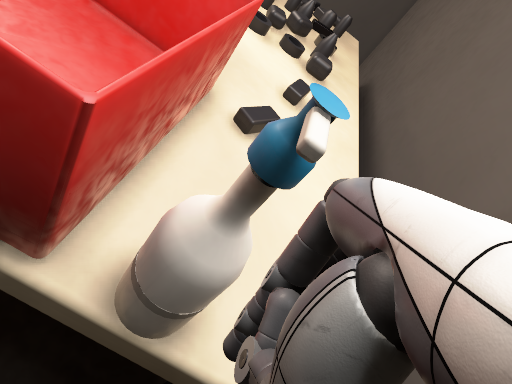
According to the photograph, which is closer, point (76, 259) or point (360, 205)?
point (360, 205)

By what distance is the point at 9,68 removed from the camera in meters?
0.214

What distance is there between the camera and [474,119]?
1011 mm

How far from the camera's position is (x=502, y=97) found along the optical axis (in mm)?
960

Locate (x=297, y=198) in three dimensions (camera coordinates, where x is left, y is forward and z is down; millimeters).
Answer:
(-84, 680, 13)

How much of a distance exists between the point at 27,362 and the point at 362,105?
6.456 feet

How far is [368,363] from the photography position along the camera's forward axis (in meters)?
0.078

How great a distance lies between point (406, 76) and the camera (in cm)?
170.9

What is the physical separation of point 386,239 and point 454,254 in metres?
0.020

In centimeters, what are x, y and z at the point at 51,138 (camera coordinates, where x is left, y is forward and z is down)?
(14.5, 24.0, -3.8)

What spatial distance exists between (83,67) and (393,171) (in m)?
1.058

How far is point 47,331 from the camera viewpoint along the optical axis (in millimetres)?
945

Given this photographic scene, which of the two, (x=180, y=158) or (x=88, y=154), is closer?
(x=88, y=154)

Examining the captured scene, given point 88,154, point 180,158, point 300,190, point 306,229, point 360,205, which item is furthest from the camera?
point 300,190

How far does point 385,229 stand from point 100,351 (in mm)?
1119

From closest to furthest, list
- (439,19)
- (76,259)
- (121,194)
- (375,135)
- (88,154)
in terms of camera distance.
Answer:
1. (88,154)
2. (76,259)
3. (121,194)
4. (375,135)
5. (439,19)

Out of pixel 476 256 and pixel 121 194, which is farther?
pixel 121 194

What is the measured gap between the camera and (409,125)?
1.356m

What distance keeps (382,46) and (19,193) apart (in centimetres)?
271.0

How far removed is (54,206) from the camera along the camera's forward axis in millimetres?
288

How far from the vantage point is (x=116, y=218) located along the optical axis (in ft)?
1.405

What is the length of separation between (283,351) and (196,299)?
0.222 m

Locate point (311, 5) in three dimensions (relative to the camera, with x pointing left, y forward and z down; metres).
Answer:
(-0.242, 1.473, -0.813)
